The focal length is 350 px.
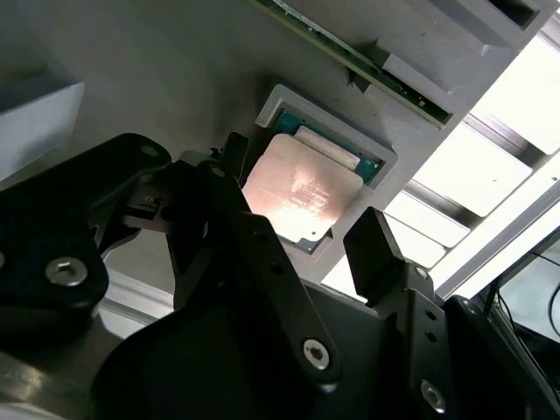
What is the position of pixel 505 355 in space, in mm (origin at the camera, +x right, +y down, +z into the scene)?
(59, 39, 90)

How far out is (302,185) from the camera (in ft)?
0.47

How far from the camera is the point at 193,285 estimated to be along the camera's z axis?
9.8cm

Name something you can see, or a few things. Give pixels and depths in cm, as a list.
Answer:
- cpu (297, 188): 14.5 cm
- memory stick (349, 51): 11.9 cm

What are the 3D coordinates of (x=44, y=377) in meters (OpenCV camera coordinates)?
(-0.037, 0.027, 0.054)

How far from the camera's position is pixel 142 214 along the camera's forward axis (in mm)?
100

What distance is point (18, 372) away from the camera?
0.05m

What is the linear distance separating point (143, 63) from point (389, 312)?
12.6 cm

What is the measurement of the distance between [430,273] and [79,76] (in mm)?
198

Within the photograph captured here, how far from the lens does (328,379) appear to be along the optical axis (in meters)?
0.06

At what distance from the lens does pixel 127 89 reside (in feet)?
0.46

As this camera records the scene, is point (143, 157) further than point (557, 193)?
No

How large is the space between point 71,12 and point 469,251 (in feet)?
0.70

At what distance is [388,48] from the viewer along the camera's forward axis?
5.08 inches

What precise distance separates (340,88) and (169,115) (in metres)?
0.07

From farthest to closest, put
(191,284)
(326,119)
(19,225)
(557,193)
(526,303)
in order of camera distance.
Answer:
(526,303)
(557,193)
(326,119)
(191,284)
(19,225)

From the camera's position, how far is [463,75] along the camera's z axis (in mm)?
133

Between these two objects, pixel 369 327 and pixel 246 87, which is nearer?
pixel 369 327
